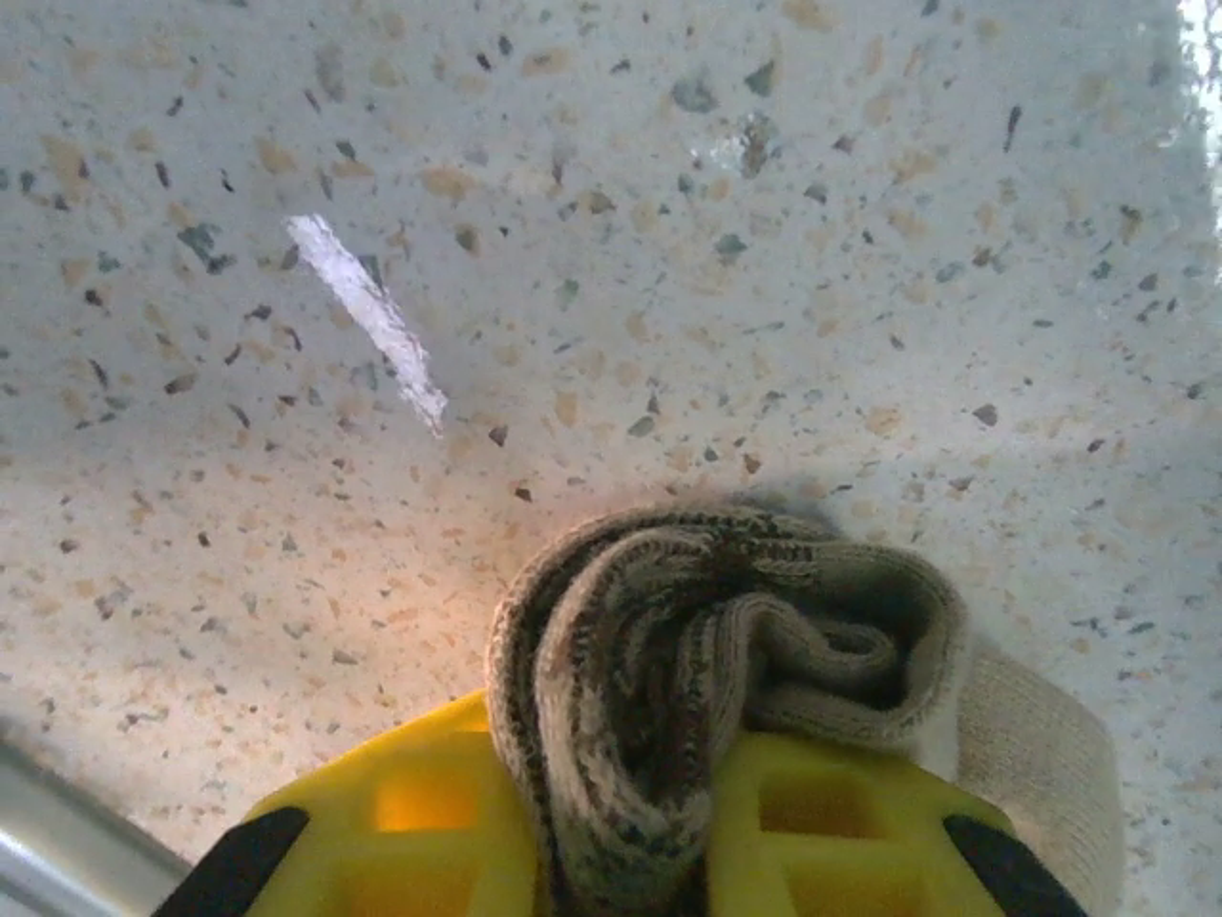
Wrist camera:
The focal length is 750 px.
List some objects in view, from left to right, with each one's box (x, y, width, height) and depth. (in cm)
1. silver metal tube: [0, 741, 189, 176], 13.7 cm
2. white paper strip: [286, 214, 161, 222], 7.7 cm

